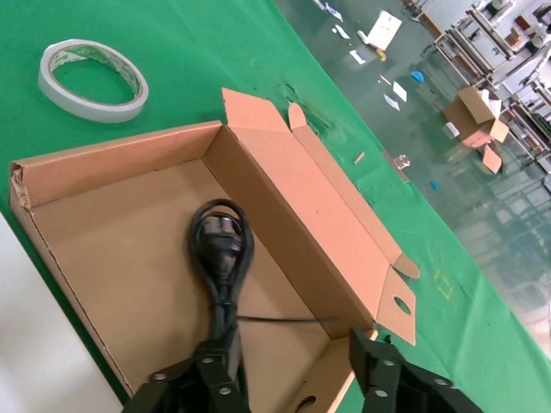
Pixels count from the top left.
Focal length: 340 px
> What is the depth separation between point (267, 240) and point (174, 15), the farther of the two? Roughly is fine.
~13 cm.
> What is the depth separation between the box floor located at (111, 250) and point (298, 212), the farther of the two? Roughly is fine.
~7 cm.
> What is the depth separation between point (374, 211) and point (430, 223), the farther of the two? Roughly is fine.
~9 cm.
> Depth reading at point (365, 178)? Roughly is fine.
~55 cm.
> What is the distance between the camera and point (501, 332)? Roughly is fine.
~55 cm.
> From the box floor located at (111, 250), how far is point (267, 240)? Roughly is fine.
~14 cm.
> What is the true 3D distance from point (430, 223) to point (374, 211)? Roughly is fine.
~16 cm.
